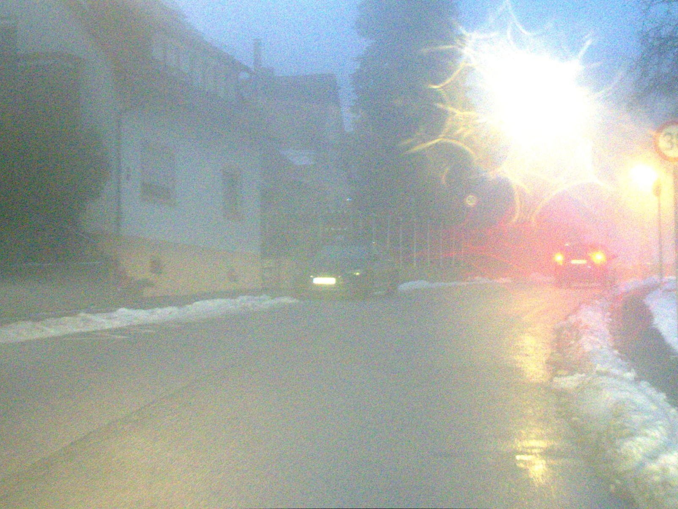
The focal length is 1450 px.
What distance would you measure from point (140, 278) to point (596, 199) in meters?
14.0

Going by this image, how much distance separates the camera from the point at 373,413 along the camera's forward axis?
12416 millimetres

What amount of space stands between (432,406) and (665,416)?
2326 mm

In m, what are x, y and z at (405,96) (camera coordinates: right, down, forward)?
(2.83, -6.68, 61.60)

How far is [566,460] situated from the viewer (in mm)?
9861

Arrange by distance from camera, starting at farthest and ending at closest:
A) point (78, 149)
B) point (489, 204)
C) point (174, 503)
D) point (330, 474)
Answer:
point (489, 204) > point (78, 149) > point (330, 474) > point (174, 503)

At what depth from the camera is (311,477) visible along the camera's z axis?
9.01 m

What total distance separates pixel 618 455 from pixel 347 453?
1.85 meters

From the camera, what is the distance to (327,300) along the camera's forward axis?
114 feet

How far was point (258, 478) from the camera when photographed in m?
9.10

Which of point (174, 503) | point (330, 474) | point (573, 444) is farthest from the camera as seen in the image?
point (573, 444)

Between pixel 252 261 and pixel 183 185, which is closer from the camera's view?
pixel 183 185

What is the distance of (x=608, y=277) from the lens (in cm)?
4648

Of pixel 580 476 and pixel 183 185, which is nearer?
pixel 580 476

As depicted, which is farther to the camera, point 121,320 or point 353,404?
point 121,320

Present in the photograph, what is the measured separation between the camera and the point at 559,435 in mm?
11168

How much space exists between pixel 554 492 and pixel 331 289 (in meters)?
26.2

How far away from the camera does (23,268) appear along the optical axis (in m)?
24.6

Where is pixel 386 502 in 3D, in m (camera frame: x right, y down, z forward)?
(0.27, 1.41, 8.33)

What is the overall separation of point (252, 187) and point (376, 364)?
23156 millimetres

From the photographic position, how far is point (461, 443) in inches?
411

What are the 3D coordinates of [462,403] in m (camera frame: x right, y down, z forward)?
(1.12, 1.34, 13.13)

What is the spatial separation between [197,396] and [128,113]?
1920 cm
